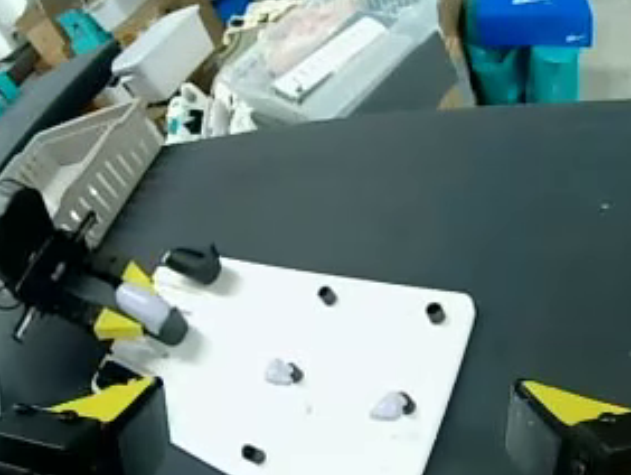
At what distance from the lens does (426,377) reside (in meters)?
0.266

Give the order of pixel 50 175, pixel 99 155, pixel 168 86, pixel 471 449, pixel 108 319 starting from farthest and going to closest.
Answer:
pixel 168 86 → pixel 50 175 → pixel 99 155 → pixel 108 319 → pixel 471 449

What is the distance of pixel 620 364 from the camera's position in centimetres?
21.9

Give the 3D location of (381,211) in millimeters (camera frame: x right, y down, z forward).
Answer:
(53, -20, 374)

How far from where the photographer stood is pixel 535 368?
244 millimetres

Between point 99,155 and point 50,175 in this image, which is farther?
point 50,175

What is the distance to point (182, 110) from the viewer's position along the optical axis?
1.051m

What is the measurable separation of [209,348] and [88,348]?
0.556 feet

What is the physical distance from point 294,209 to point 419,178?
11.6 cm

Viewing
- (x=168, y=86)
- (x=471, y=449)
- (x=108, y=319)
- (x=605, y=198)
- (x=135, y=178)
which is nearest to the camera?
(x=471, y=449)

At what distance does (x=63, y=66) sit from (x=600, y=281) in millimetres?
1923

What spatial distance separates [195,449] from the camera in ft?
0.988

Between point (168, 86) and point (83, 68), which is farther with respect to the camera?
point (168, 86)

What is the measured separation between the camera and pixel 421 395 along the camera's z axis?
0.854ft

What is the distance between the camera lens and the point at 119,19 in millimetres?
2630

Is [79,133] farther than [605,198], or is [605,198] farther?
[79,133]

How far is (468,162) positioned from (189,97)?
2.914ft

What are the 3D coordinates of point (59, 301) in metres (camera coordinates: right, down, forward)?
(-0.215, 0.055, 0.352)

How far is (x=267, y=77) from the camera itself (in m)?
0.898

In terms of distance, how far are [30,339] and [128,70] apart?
4.808ft

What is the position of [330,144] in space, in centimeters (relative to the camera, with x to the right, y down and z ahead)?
(1.4, -9.2, 46.3)

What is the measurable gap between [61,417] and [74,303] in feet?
1.044

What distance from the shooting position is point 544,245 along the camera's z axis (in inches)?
11.39
